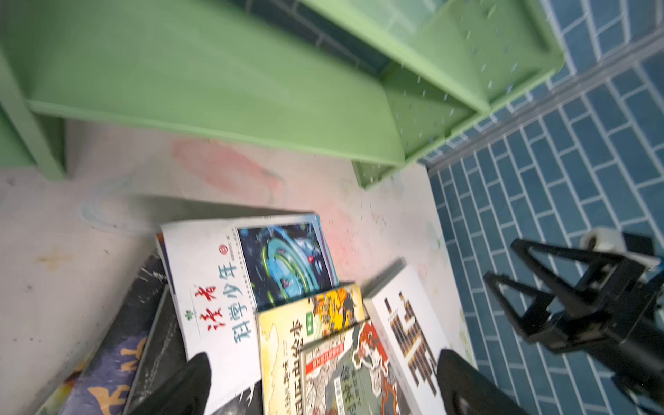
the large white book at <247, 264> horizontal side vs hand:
left
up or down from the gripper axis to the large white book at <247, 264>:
down
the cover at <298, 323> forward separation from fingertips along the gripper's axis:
169 millimeters
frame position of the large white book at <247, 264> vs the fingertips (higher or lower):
higher
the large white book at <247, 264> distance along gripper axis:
185 millimeters
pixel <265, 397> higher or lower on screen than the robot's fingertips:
lower
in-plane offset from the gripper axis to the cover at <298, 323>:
left by 36 millimeters, down by 177 millimeters
